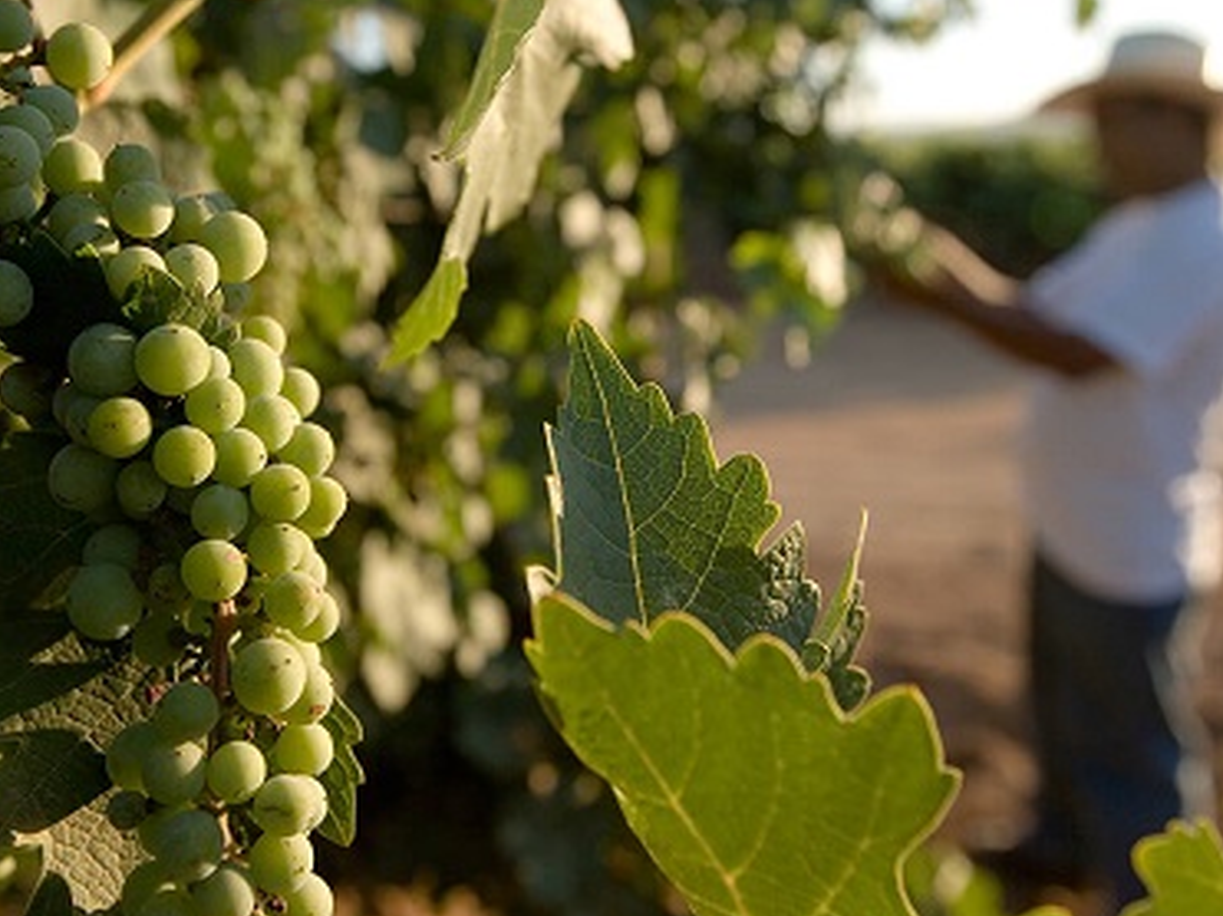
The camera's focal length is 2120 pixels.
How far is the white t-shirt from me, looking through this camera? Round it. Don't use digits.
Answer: Four hundred two centimetres.
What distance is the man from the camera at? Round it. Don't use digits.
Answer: Four hundred centimetres.
